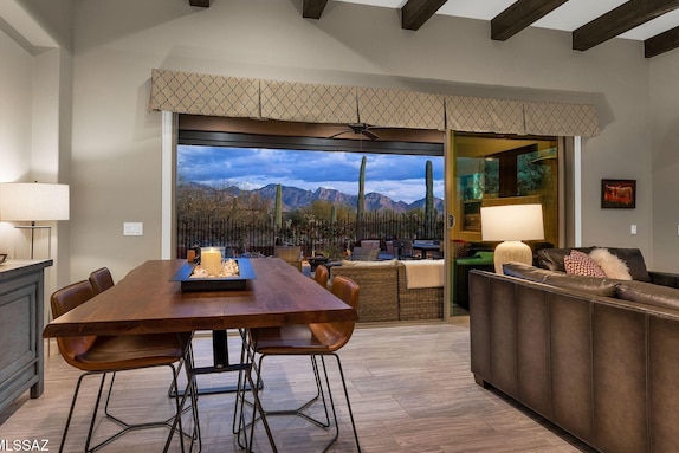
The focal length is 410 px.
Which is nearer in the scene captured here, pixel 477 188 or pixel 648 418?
pixel 648 418

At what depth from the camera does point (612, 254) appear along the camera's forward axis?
3676mm

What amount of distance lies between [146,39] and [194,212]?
243 cm

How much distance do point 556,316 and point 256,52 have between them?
11.2 feet

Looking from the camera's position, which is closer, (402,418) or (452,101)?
(402,418)

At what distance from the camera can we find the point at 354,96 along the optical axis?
162 inches

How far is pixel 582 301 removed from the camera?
1.99m

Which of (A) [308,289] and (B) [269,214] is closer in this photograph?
(A) [308,289]

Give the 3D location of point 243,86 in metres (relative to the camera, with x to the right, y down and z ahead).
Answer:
(-0.91, -1.32, 3.84)

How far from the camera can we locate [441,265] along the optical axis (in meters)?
4.58

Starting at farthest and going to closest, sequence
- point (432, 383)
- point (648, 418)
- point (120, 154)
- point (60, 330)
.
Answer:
1. point (120, 154)
2. point (432, 383)
3. point (648, 418)
4. point (60, 330)

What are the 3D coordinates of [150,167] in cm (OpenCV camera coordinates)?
(-175, -55, 376)

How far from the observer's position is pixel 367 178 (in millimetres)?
7152

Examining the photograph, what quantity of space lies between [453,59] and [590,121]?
1797mm

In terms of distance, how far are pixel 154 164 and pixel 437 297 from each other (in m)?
3.19

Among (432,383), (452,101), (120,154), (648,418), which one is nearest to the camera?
(648,418)

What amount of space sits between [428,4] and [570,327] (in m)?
3.16

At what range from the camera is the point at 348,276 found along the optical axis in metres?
4.17

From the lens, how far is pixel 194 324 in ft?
4.22

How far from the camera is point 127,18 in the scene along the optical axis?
3670 mm

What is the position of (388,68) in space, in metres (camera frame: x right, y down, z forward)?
(0.51, -1.67, 4.33)

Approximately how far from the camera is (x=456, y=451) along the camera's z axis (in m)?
2.03

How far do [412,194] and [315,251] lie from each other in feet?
6.70
